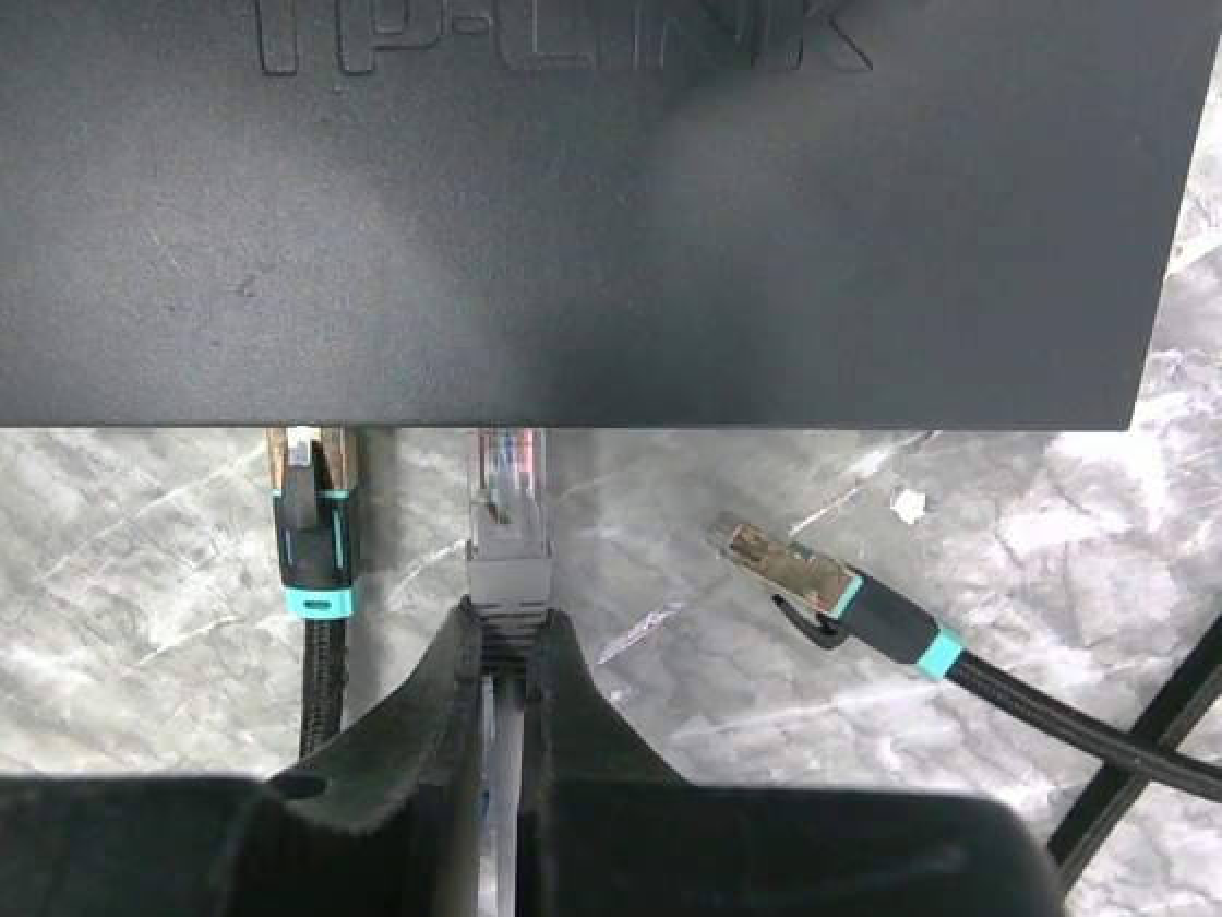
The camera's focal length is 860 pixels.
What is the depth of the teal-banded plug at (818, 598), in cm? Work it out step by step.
True span ≈ 4.0 cm
Edge pixels: (725, 556), (954, 660)
Span in pixels = sqrt((954 - 725)^2 + (660 - 556)^2) = 252 px
Distance from the camera = focal length * true span / span in pixels = 860 * 4.0 / 252 = 13.7 cm
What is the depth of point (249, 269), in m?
0.11
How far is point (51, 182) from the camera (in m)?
0.11
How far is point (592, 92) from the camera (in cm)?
10.3
